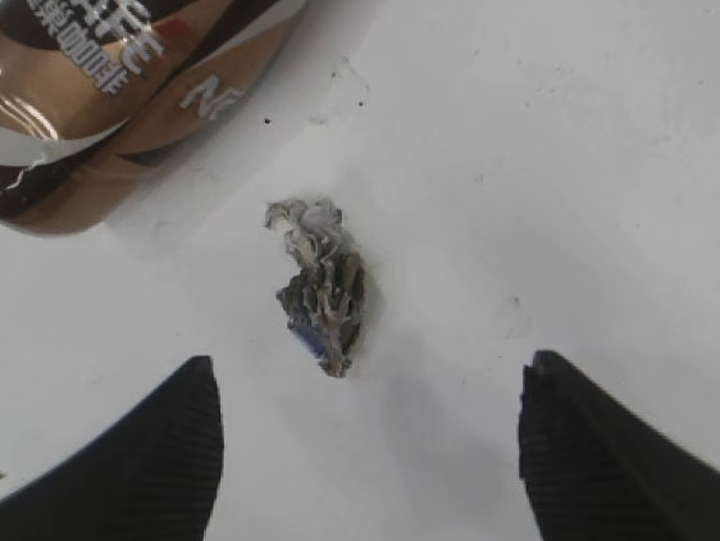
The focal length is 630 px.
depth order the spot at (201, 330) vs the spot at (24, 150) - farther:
the spot at (201, 330)
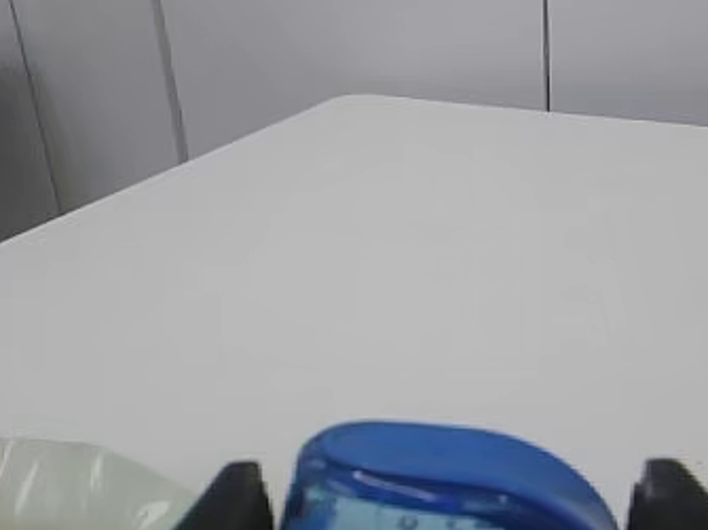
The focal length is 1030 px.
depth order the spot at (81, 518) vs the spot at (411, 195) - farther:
the spot at (411, 195)
